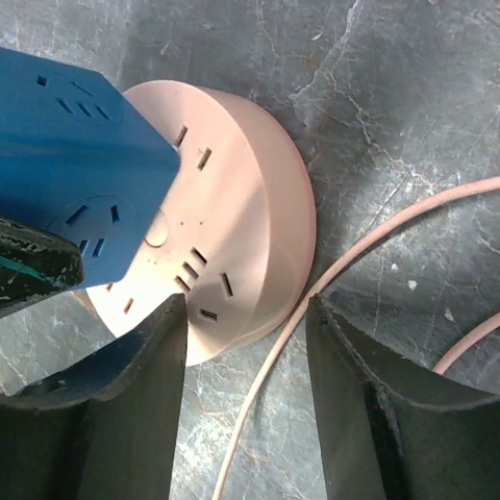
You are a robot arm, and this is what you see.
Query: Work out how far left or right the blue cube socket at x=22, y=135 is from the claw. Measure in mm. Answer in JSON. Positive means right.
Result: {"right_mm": -55}
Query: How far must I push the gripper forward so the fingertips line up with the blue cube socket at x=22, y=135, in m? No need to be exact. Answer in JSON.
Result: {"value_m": 0.01}
